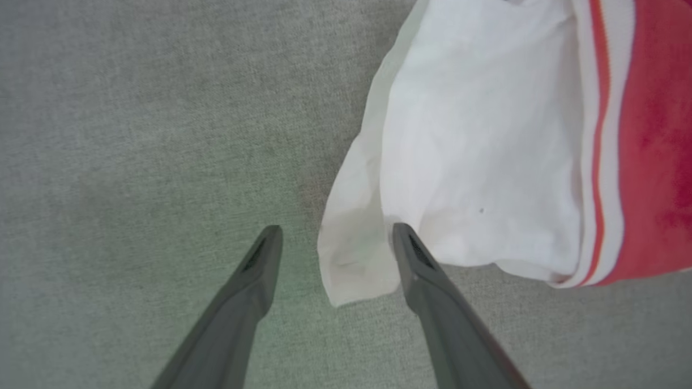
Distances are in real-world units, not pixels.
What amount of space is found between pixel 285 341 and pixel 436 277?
3.72 inches

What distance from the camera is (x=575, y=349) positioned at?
14.0 cm

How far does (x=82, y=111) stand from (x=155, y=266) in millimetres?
80

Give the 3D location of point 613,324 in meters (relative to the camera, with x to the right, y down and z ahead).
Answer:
(0.137, 0.067, 0.138)

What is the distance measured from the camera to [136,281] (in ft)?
0.42

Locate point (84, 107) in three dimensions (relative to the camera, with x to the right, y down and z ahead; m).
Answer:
(-0.121, -0.040, 0.120)

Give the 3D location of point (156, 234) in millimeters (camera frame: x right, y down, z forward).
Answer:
(-87, 18, 126)

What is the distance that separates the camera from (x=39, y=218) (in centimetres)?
12.5

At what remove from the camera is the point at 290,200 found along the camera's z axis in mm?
125

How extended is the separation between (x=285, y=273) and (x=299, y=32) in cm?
10.8

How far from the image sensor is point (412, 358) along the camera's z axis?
0.14 m

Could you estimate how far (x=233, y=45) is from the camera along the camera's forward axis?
11.8 centimetres

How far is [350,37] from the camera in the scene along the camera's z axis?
0.12m

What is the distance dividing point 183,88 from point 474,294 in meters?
0.17

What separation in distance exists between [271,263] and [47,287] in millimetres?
135

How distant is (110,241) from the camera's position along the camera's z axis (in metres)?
0.13

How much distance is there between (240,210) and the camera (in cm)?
12.5
